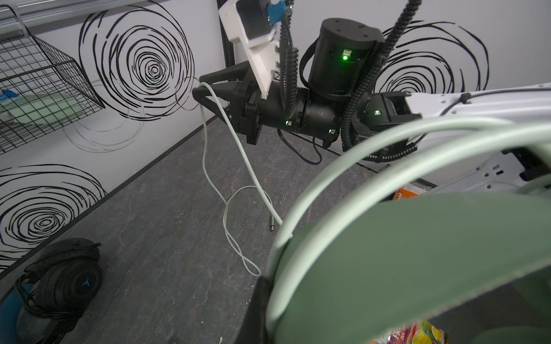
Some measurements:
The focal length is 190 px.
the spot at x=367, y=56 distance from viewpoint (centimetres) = 19.3
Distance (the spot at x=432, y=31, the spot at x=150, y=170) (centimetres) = 87.9
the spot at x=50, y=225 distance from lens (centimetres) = 54.1
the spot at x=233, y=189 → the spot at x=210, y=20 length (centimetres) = 57.0
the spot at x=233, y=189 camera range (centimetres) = 63.5
